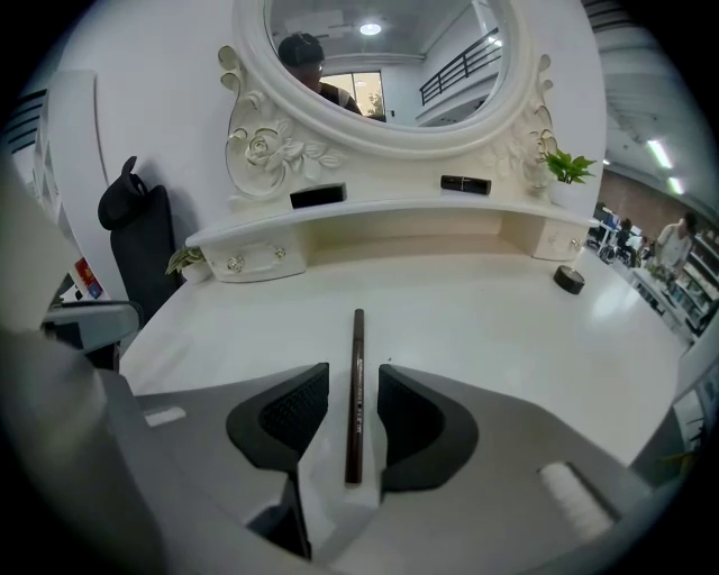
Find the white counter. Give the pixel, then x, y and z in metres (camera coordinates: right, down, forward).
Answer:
(482, 327), at (0.118, 0.041, 0.137)

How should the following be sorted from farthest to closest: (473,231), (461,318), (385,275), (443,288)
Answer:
(473,231) → (385,275) → (443,288) → (461,318)

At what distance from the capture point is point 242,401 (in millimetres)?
53

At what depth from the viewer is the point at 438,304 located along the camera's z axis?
0.547ft

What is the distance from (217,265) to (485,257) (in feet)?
1.385

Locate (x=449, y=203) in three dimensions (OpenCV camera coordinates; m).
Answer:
(0.109, -0.094, 0.175)

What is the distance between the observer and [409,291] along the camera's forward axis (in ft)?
0.616

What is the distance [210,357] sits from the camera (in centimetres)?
13.8

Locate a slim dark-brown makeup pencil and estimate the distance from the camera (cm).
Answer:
(355,393), 10.6 cm

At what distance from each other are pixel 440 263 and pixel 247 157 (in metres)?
0.349

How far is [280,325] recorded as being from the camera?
168mm

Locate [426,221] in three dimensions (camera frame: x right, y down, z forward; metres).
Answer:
(0.128, -0.115, 0.292)

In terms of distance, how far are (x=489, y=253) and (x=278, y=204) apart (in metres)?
0.363

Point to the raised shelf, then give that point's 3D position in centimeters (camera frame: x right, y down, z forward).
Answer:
(382, 206), at (2.8, -8.7, 17.9)

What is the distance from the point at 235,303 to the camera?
203mm

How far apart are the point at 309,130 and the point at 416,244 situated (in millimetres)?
256

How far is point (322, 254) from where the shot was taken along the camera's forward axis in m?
0.281

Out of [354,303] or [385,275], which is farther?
[385,275]

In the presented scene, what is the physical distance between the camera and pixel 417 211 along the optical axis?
28.3cm

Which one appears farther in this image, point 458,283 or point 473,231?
point 473,231

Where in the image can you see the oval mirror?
[382,67]
